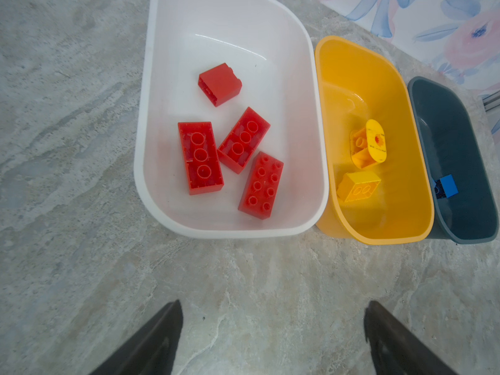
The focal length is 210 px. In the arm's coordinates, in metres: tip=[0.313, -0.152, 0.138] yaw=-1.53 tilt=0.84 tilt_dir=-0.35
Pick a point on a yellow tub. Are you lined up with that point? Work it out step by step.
Yellow tub: at (362, 85)
Spot straight below the gripper: (218, 286)
Error right in the picture ≈ 0.200 m
Error up in the picture ≈ 0.271 m
Picture right, in the arm's axes = (cos(yaw), sin(yaw)) = (cos(-1.53), sin(-1.53)) = (0.041, -0.999)
Picture up, in the arm's axes = (-sin(yaw), cos(yaw)) = (0.999, 0.041)
Move = error right × picture right + error up × picture up = 0.200 × (0.041, -0.999) + 0.271 × (0.999, 0.041) = (0.279, -0.189) m
Target = tip + move = (0.313, -0.152) + (0.279, -0.189) = (0.592, -0.341) m
Distance to move = √(0.279² + (-0.189)²) = 0.337 m
Lined up (within 0.02 m)? 0.337 ≥ 0.02, so no
